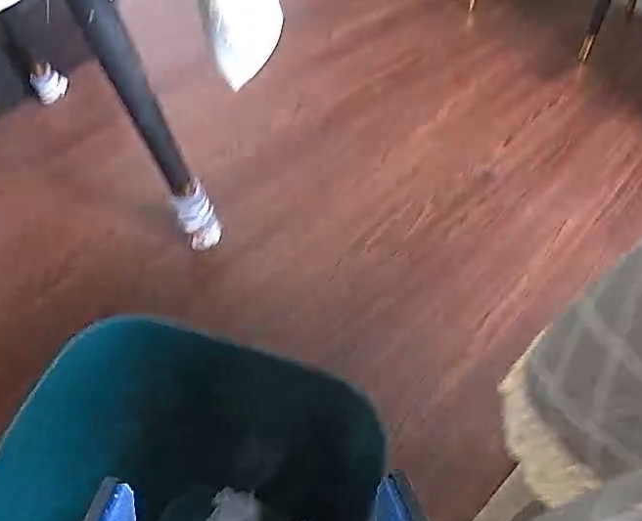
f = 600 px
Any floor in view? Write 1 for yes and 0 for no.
1
